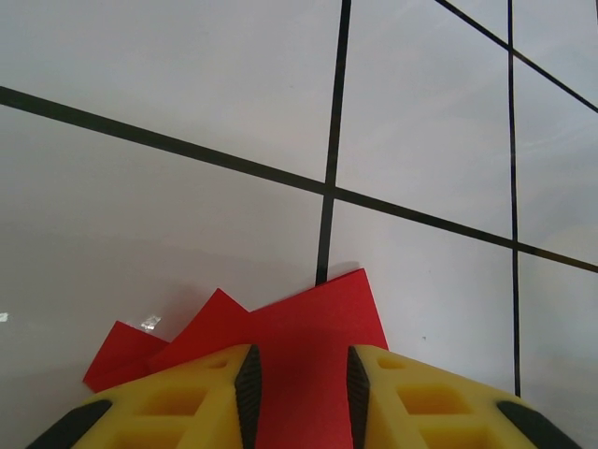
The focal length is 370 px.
Q1. Which is at a greater distance from the camera, pixel 541,49 or pixel 139,350?
A1. Pixel 541,49, by depth.

Q2. Which is nearer in depth, pixel 472,70 or pixel 225,195?
A2. Closer: pixel 225,195

Q3. Tell me how far into the scene pixel 237,282 sits, measured from the camera. Answer in centimeters.
A3. That's 9.8 centimetres.

Q4. I'd like the distance from the camera to pixel 555,350. Answer in centimeters.
A4. Its depth is about 16.7 centimetres.

Q5. How far back from the lens is pixel 21,127 (centimeters)?
A5. It's roughly 7.9 centimetres from the lens.

Q6. What's the 3D distance pixel 139,350 to pixel 21,127 (centimeters)?
A6. They're about 5.5 centimetres apart.

